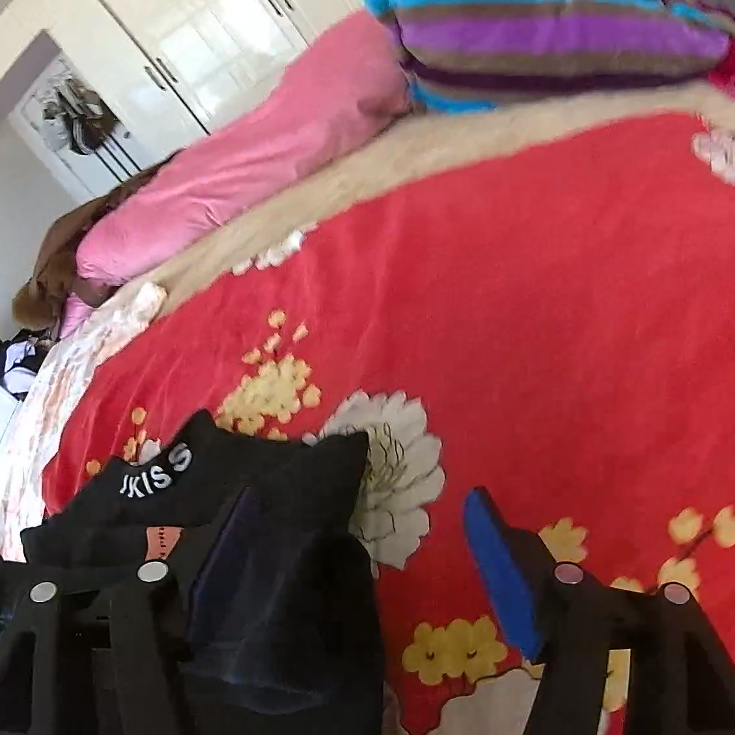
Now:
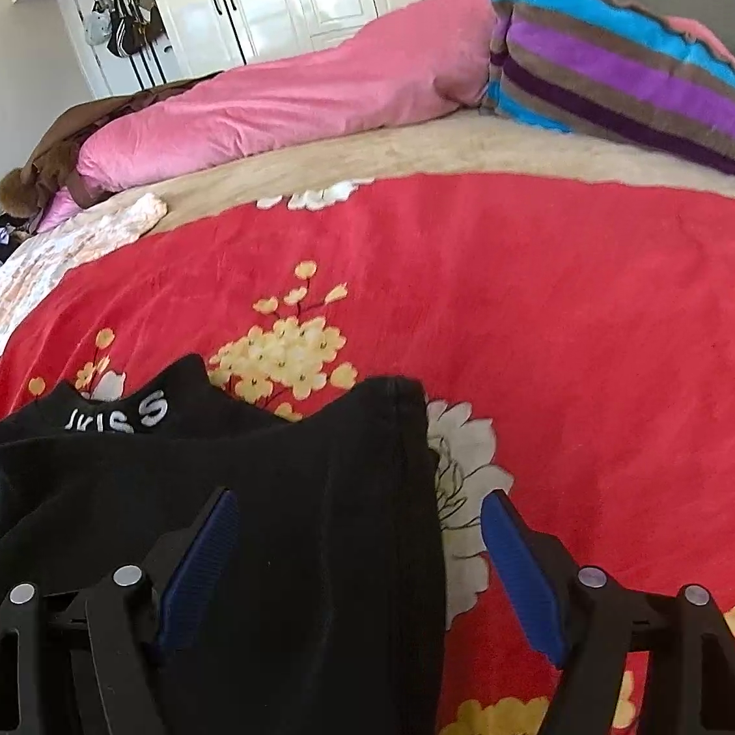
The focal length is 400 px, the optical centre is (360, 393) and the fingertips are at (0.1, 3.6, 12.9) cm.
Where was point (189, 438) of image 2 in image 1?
[209, 471]
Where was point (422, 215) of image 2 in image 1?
[358, 241]
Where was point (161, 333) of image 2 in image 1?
[179, 400]
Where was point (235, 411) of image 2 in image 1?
[237, 443]
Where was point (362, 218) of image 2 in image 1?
[312, 260]
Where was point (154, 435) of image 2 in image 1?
[185, 480]
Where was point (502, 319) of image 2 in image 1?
[428, 311]
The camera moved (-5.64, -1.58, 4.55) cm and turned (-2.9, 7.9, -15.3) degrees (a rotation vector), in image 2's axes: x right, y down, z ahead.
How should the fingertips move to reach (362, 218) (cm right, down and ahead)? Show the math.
Same point in image 1: (312, 260)
Lens distortion: small
Without the rotation = (312, 260) rotated by (2.9, -7.9, 15.3) degrees = (295, 218)
Shift in x = 295 - 362 = -67 px
Pixels from centre = 295 - 360 = -65 px
Depth = (focal length * move right - pixels from centre * move ahead) / shift = (400 * (-5.64) - (-65) * 4.55) / (-67) = (-2256 - (-295.75)) / (-67) = -1960.25 / (-67) = 29.3 cm
Right of the camera ≈ 0.2 cm
Down from the camera ≈ -13.7 cm
Offset = (right, down, depth) - fingertips = (0.2, -13.7, 29.3) - (0.1, 3.6, 12.9) = (0.1, -17.3, 16.4) cm
Would the fingertips close on that exact spot? no
